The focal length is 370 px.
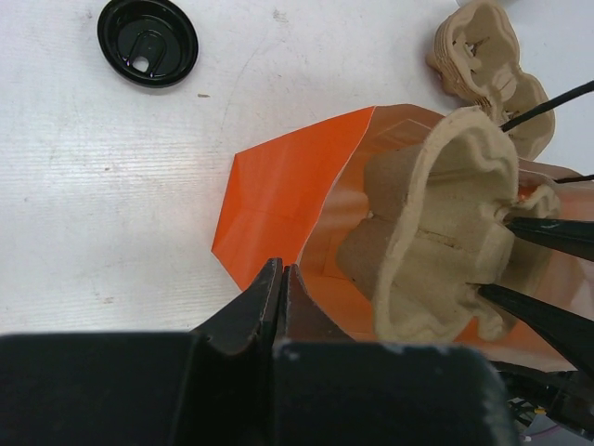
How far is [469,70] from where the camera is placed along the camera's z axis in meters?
0.431

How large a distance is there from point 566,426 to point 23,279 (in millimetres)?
638

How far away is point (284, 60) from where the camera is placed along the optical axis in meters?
0.416

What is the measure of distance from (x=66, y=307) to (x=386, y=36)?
0.479m

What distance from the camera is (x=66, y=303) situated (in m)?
0.351

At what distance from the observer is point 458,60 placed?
0.424 meters

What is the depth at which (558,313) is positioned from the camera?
16.5 centimetres

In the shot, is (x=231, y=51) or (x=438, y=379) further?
(x=231, y=51)

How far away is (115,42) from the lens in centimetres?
34.3

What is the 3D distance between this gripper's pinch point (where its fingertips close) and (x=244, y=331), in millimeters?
72

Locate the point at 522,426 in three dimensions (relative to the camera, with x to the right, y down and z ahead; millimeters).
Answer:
(372, 325, 591)

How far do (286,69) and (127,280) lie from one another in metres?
0.288

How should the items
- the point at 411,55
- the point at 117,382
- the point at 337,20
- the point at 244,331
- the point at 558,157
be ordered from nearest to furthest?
the point at 117,382 < the point at 244,331 < the point at 337,20 < the point at 411,55 < the point at 558,157

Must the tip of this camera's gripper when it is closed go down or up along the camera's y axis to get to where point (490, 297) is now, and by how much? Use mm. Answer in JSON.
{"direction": "down", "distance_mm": 20}

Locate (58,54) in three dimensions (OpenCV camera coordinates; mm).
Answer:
(-221, -162, 338)

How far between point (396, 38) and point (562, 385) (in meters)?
0.499

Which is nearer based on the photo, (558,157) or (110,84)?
(110,84)

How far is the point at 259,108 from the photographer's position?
1.339 ft

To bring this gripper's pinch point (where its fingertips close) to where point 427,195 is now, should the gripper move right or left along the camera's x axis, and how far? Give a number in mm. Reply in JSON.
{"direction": "right", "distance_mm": 78}

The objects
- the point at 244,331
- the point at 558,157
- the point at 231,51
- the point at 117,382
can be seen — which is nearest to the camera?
the point at 117,382

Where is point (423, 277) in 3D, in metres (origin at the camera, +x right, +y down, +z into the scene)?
(0.071, 0.028, 0.202)

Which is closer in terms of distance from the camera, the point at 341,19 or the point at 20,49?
the point at 20,49

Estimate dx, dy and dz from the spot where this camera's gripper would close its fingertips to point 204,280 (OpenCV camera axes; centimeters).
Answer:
(-9.3, 4.0, 24.8)

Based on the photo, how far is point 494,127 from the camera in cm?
15.1

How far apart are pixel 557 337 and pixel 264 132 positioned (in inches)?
13.06

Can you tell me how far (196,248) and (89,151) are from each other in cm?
14.0

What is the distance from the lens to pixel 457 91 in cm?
45.0
